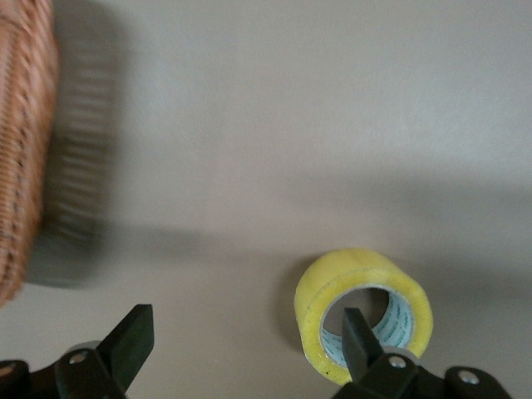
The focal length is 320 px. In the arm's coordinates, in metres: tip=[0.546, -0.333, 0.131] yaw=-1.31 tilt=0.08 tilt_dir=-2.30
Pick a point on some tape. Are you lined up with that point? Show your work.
Tape: pixel (342, 272)
Where the gripper would land: (250, 248)
Offset right in the picture ≈ 0.075 m
Offset up in the picture ≈ -0.013 m
Picture right, in the arm's axes = (cos(yaw), sin(yaw)) = (cos(-1.31), sin(-1.31)) = (0.258, -0.966)
Picture up, in the arm's axes = (-sin(yaw), cos(yaw)) = (0.966, 0.258)
Move = offset right × picture right + offset up × picture up = 0.075 × (0.258, -0.966) + (-0.013) × (0.966, 0.258) = (0.007, -0.076) m
New position = tip + move = (0.546, -0.333) + (0.007, -0.076) = (0.553, -0.409) m
Distance to move = √(0.007² + (-0.076)²) = 0.076 m
Lined up (within 0.02 m)? 0.076 ≥ 0.02, so no
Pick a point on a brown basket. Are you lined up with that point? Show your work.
Brown basket: pixel (28, 49)
Where the gripper would land: (250, 248)
Offset right in the picture ≈ -0.133 m
Offset up in the picture ≈ 0.153 m
Picture right, in the arm's axes = (cos(yaw), sin(yaw)) = (cos(-1.31), sin(-1.31)) = (0.258, -0.966)
Picture up, in the arm's axes = (-sin(yaw), cos(yaw)) = (0.966, 0.258)
Move = offset right × picture right + offset up × picture up = -0.133 × (0.258, -0.966) + 0.153 × (0.966, 0.258) = (0.113, 0.168) m
New position = tip + move = (0.546, -0.333) + (0.113, 0.168) = (0.659, -0.165) m
Distance to move = √(0.113² + 0.168²) = 0.202 m
Lined up (within 0.02 m)? 0.202 ≥ 0.02, so no
